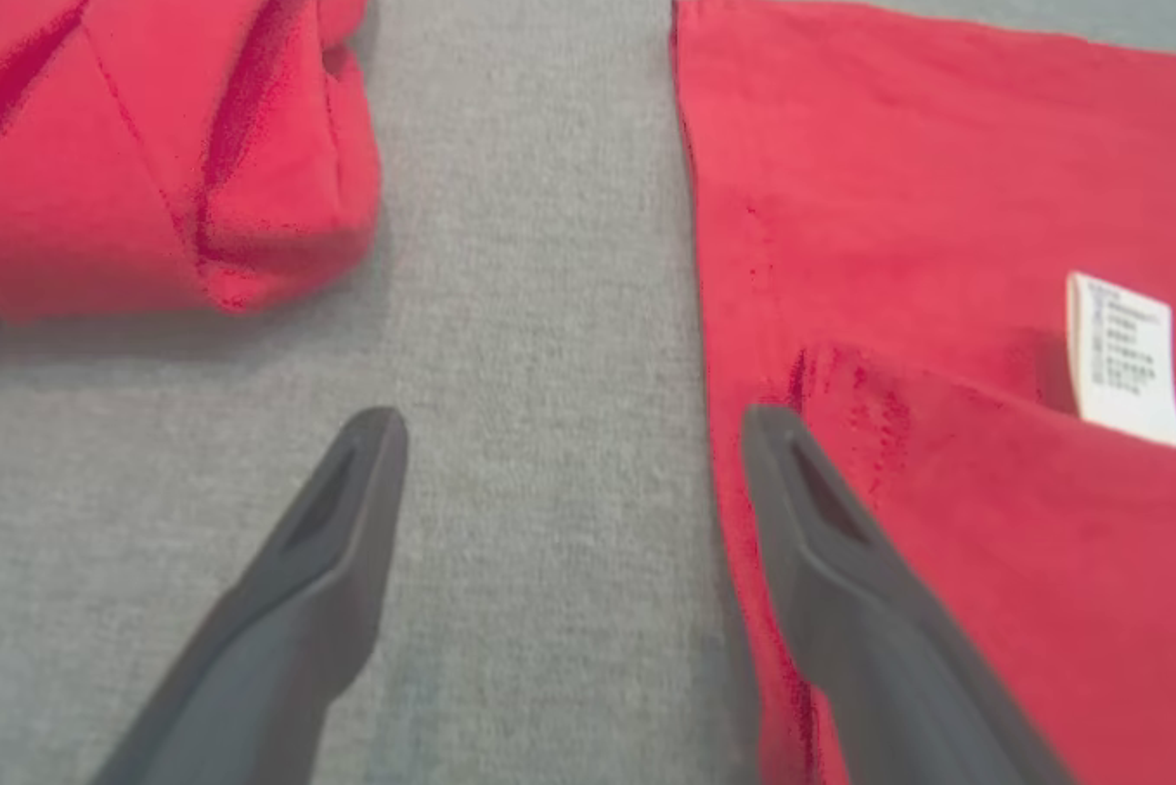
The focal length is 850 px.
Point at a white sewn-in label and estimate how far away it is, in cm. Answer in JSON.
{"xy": [1116, 319], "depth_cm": 16.1}
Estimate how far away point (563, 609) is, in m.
0.140
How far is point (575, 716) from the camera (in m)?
0.131
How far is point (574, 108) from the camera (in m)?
0.219
